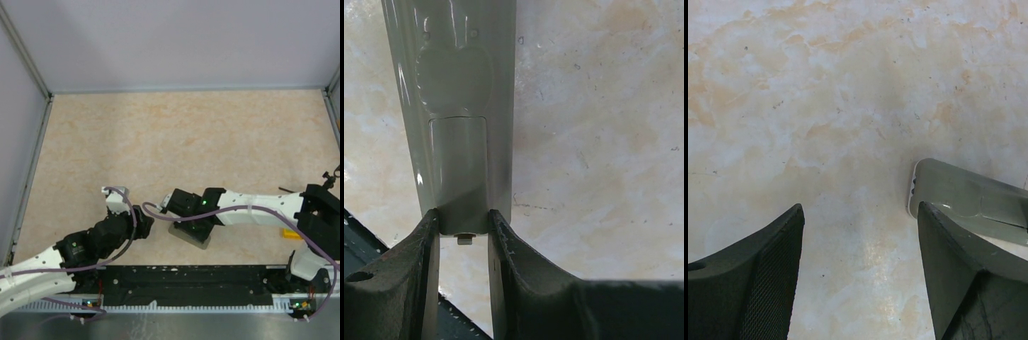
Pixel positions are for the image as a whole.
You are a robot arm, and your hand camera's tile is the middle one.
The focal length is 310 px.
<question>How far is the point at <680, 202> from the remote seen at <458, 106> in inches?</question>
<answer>6.1 inches</answer>
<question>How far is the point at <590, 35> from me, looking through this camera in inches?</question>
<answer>5.4 inches</answer>
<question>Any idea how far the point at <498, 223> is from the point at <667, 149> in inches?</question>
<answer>4.4 inches</answer>
